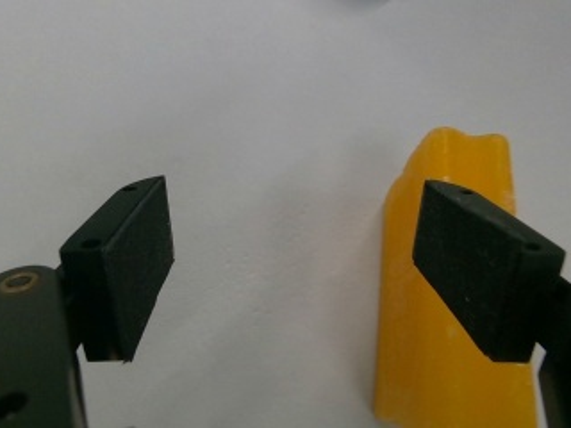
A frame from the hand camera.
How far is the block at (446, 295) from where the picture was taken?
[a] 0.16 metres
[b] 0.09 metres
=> b
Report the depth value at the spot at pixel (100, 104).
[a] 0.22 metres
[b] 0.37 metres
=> a
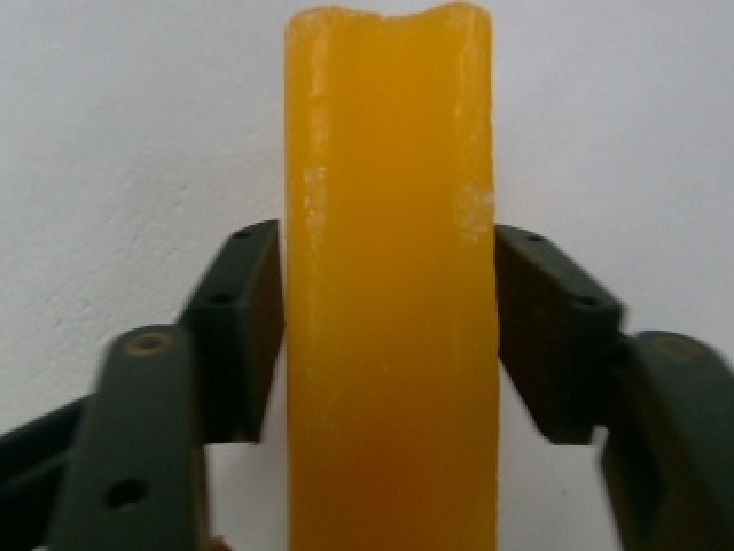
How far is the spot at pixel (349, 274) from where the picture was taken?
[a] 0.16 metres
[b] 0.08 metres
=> b
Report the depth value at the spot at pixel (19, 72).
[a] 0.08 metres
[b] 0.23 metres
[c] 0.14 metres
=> c
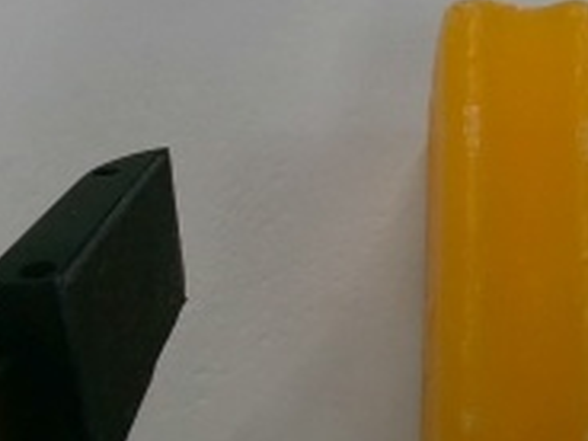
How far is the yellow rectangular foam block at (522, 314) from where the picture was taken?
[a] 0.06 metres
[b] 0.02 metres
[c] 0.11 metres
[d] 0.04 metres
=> c
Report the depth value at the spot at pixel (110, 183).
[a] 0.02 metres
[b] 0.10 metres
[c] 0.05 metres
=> b
